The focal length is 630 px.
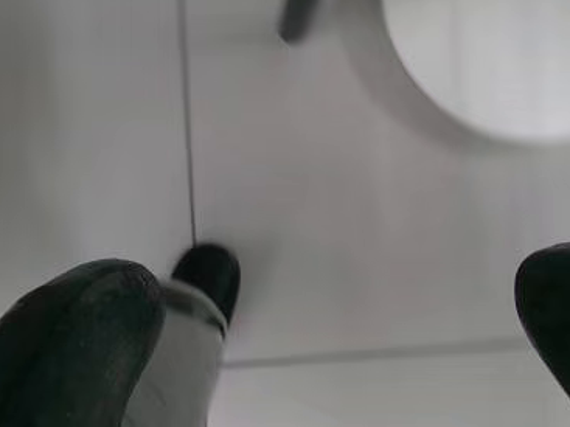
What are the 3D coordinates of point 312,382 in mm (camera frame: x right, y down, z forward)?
(29, 171, 633)

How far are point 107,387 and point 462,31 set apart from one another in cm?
56.1

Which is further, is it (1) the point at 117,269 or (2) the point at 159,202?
(2) the point at 159,202

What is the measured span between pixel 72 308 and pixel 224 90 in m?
0.557

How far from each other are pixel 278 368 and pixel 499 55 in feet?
1.210

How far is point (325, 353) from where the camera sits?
2.028ft

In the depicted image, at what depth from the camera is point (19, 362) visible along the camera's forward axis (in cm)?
6.6

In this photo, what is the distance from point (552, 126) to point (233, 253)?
1.057ft

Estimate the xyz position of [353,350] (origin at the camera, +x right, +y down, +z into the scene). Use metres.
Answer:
(0.068, 0.135, 0.620)

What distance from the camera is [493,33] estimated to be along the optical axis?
0.576 meters

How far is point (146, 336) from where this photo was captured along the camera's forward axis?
10.0 centimetres

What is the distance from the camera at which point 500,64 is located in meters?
0.573

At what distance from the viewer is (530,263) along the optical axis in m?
0.101

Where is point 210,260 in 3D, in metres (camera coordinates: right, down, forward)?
(-0.070, 0.044, 0.594)

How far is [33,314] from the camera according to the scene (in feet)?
0.246

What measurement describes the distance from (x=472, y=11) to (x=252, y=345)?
37.8cm

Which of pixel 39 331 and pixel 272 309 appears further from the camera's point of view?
pixel 272 309

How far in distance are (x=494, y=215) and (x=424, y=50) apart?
0.583 ft

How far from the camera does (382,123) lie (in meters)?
0.618

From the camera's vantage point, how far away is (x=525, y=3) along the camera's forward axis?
578 millimetres

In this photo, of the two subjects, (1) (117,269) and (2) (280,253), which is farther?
(2) (280,253)
